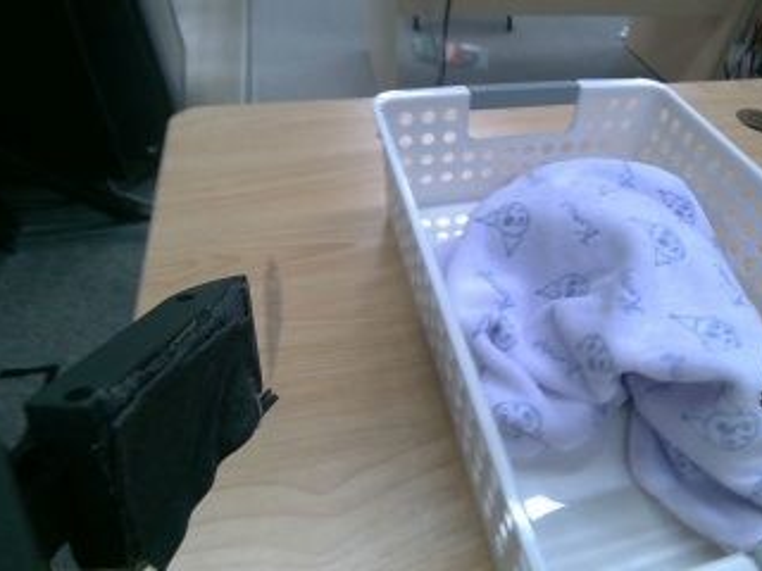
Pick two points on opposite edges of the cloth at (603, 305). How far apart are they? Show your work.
Actual size ≈ 19.4 cm
Edge pixels: (546, 165), (693, 526)
Size in pixels = √((693 − 546)² + (526 − 165)²) = 390 px
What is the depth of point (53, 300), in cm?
107.8
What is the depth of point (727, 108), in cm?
53.9
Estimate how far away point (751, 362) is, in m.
0.206
